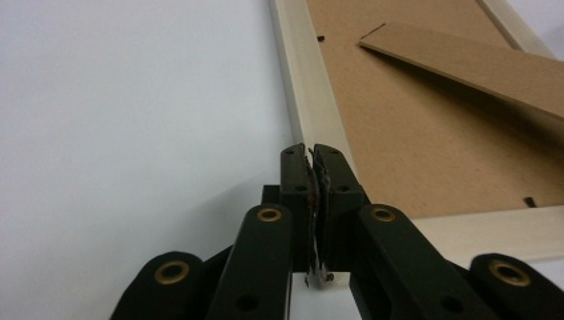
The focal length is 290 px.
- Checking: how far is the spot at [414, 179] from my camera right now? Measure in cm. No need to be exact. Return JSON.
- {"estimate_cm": 16}
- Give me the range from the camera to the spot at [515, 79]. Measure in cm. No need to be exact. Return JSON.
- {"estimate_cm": 17}
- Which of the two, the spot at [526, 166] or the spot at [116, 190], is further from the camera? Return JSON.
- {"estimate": "spot at [526, 166]"}
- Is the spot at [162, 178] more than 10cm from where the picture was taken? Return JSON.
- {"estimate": true}
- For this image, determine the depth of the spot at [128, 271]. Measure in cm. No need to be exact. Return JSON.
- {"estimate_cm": 12}
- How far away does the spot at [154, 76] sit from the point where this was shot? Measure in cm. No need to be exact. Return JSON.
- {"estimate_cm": 18}
